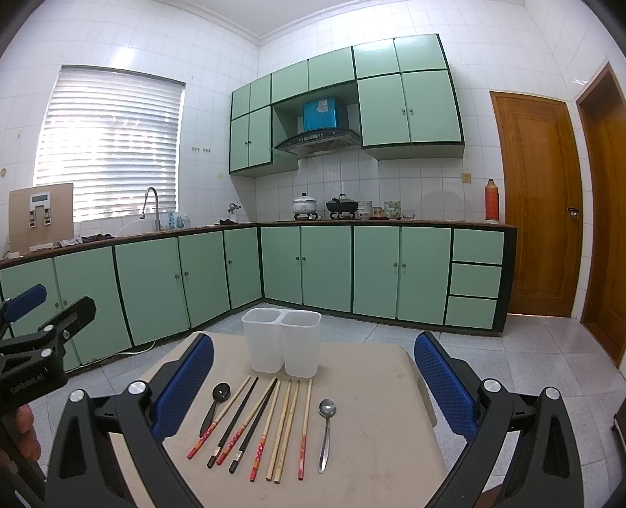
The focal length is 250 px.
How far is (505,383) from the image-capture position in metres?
0.87

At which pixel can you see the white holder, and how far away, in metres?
(281,340), 0.451 metres

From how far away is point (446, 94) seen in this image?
4.448 ft

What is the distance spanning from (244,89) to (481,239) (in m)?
2.79

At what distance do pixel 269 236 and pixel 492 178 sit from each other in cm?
207.7

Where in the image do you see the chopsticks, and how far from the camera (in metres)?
(243, 426), 0.307 metres

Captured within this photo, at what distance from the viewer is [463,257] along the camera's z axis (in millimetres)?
1430

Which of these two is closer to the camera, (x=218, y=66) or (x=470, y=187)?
(x=470, y=187)

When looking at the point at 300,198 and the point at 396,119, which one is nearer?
the point at 396,119

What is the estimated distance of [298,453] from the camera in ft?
0.86

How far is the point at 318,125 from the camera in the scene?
2.11 m

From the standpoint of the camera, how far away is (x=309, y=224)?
6.632ft

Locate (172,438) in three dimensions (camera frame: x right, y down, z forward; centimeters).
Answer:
(-21.7, 28.0, 25.8)

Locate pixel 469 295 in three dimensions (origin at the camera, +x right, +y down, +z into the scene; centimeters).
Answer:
(105.9, 27.1, 143.2)

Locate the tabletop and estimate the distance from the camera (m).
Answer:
(375, 433), 0.292 m

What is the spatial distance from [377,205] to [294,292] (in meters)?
1.10

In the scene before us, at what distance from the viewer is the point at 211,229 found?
1.83 metres

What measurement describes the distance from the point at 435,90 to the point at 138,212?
2.56 m

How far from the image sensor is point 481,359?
3.722 ft
